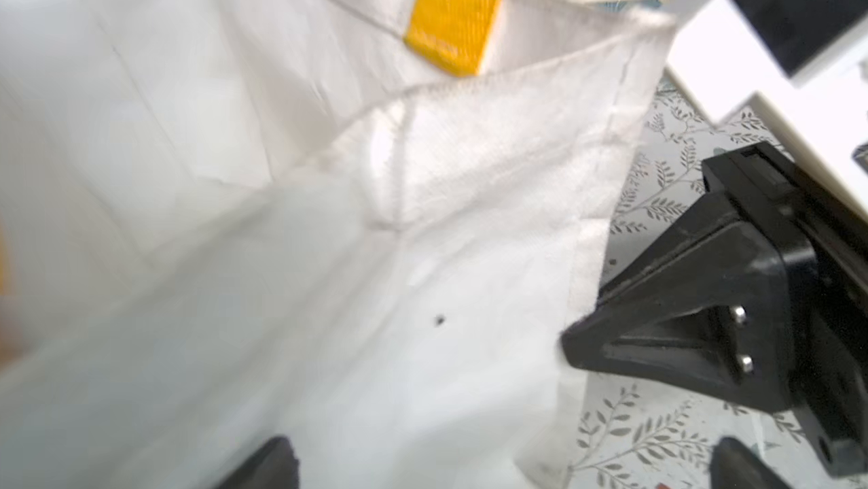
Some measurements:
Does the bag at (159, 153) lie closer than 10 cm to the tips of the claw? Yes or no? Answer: No
